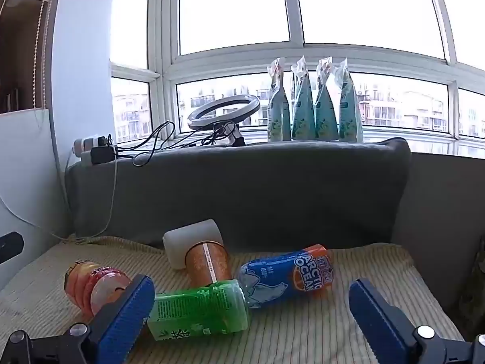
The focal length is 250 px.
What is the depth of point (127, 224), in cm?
53.9
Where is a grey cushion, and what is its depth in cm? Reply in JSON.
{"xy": [287, 196], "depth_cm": 46.9}
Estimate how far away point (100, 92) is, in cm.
69.9
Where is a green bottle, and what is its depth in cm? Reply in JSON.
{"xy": [216, 308], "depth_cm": 25.8}
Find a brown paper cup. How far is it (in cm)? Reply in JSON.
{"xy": [207, 259], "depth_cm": 34.2}
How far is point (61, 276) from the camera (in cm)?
39.3
